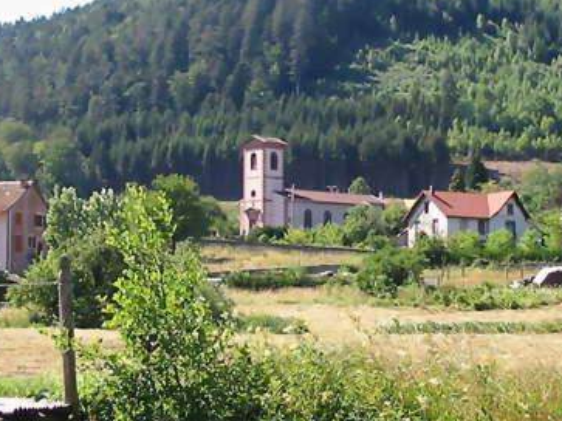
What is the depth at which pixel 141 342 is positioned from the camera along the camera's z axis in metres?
13.9

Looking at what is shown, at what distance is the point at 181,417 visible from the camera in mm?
13474

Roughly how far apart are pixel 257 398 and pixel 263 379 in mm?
410

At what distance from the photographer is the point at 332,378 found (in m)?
14.7

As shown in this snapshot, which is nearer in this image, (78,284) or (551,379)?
(551,379)

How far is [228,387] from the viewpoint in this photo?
13825mm

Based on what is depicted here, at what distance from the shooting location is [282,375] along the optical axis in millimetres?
14530

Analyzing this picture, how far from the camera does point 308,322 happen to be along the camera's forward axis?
40806mm

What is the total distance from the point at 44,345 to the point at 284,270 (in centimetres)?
4186

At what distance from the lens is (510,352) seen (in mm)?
23561

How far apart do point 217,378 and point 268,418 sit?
746mm

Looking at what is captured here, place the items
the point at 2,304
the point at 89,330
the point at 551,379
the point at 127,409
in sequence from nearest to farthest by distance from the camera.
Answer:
the point at 127,409 < the point at 551,379 < the point at 89,330 < the point at 2,304

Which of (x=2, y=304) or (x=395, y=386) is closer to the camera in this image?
(x=395, y=386)

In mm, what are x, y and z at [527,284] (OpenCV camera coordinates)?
(13484, 4031, 65410)

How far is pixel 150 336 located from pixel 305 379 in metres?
1.98

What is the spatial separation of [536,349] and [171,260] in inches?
516

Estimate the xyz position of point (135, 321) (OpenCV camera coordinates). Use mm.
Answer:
(-1675, 1275, 13861)

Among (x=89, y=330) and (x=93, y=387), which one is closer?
(x=93, y=387)

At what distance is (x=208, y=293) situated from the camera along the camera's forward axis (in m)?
26.3

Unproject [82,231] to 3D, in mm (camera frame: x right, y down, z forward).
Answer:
(-7513, 792, 45638)

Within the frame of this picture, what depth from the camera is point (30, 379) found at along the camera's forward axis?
1754cm

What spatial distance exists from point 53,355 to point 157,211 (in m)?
12.9

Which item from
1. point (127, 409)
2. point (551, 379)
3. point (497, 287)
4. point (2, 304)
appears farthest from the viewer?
point (497, 287)
